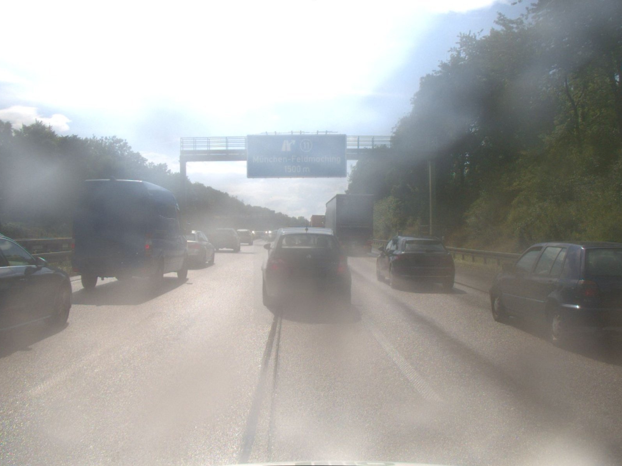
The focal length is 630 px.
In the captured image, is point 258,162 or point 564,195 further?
point 258,162

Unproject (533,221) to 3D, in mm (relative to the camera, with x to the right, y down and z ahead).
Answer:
(11546, -563, 32574)

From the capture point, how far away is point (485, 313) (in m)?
11.8

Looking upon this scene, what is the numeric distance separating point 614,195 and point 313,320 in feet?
72.4

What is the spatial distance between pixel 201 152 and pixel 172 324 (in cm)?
4184

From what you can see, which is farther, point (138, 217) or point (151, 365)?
point (138, 217)

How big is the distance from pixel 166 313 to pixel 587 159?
2793cm

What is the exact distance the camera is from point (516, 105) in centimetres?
5379

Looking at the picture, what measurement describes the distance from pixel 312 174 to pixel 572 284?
4257 cm

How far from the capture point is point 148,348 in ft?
26.3

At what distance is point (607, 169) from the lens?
32018 millimetres

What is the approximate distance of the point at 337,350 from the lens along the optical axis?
8039 mm

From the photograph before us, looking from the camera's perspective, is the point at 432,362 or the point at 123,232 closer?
the point at 432,362

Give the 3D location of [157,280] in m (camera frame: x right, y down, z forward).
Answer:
(-3.81, 1.13, 15.54)

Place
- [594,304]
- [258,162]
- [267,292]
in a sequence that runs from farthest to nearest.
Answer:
[258,162], [267,292], [594,304]

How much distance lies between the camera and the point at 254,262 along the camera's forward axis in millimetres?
11792

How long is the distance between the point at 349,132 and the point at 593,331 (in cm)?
4324

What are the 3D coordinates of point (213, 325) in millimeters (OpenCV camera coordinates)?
(-1573, 1418, 10125)

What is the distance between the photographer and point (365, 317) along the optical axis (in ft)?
37.4

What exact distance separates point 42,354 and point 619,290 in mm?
7210

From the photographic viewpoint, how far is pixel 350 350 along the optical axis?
8.10 m

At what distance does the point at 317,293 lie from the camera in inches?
454

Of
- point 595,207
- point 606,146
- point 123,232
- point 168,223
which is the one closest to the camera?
point 123,232
